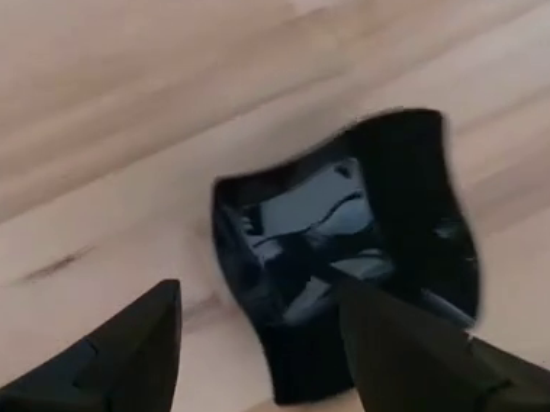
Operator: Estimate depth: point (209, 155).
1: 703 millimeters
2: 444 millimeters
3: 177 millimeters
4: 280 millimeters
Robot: 3
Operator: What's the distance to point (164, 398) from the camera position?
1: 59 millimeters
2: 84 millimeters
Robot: 2
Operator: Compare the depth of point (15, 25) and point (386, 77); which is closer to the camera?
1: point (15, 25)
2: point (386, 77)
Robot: 1
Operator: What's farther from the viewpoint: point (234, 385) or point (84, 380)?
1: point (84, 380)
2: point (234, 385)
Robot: 2
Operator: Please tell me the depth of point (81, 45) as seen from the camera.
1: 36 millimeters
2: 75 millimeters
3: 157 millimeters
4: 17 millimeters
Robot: 3
